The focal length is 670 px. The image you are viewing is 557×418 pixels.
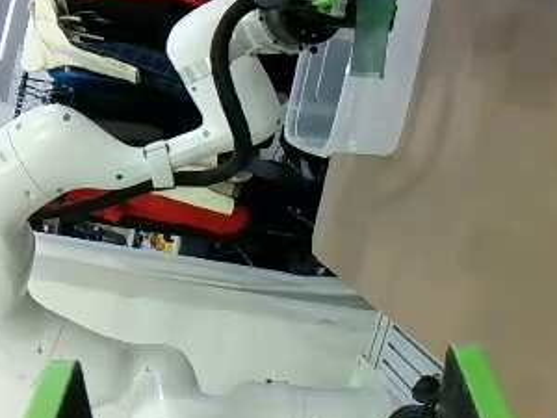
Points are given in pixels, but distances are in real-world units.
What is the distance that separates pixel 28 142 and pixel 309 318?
1475 mm

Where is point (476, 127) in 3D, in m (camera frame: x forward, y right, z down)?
(0.691, 0.212, -0.086)

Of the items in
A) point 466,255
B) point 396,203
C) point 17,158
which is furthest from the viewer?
point 396,203

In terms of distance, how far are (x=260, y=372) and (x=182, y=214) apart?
22.11 inches

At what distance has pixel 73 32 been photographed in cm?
186.4

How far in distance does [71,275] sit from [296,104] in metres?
1.225

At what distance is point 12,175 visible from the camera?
763mm

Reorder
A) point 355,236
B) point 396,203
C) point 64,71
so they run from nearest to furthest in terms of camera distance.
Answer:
1. point 396,203
2. point 355,236
3. point 64,71

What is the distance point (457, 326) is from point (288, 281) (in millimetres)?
1764

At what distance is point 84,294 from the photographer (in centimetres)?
190.7

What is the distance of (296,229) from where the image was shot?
7.877 ft

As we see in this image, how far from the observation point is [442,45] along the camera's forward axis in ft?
2.595

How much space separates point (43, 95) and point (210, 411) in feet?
4.783

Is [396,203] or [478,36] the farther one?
[396,203]

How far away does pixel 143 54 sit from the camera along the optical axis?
1888 millimetres

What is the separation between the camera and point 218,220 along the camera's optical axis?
2.128 metres

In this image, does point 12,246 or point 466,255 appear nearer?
point 466,255

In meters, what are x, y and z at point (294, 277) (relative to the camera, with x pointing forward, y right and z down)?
(2.459, 0.059, 0.253)

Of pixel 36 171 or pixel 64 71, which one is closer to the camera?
pixel 36 171

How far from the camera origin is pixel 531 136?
0.598 m

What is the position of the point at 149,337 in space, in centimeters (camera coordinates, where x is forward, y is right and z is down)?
(198.0, -38.8, 39.0)

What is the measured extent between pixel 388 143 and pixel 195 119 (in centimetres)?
123.9

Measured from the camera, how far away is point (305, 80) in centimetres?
95.2
